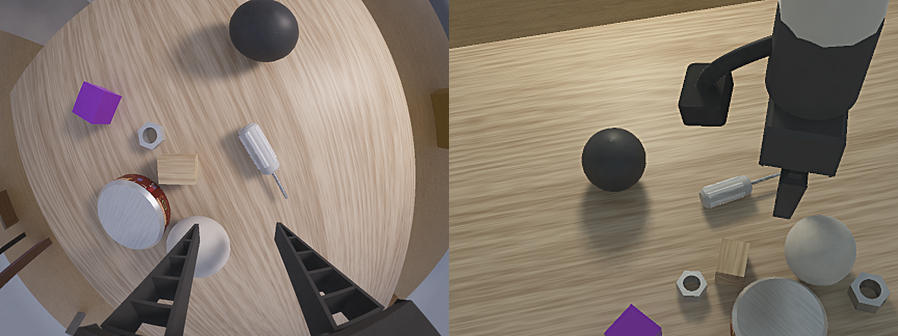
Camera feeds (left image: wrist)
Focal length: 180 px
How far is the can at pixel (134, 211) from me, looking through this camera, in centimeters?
16.4

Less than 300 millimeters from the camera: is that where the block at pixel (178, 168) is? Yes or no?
yes

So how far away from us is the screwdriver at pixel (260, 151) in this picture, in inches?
6.6

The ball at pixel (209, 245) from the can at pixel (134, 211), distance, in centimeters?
8.3

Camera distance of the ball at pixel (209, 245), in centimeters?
14.9

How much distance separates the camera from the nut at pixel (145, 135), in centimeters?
17.7

